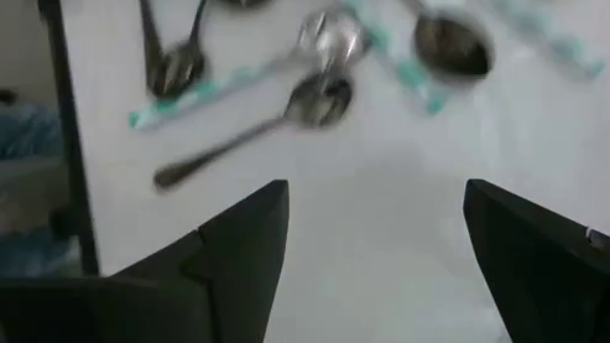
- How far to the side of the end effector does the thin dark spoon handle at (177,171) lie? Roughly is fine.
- 135 mm left
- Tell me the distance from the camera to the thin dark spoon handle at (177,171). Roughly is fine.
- 310 mm
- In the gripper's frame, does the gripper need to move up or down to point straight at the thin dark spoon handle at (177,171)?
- down
